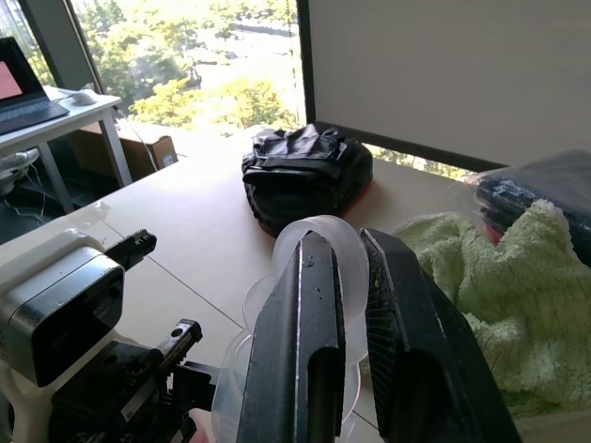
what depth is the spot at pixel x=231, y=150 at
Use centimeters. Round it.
77 cm
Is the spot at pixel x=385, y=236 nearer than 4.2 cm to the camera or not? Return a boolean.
false
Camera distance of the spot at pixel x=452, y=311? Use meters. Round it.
0.07 m
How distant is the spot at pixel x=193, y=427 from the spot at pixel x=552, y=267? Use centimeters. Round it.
28 cm
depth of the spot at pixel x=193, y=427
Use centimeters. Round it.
19 cm
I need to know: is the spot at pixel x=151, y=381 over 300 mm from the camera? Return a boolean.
false
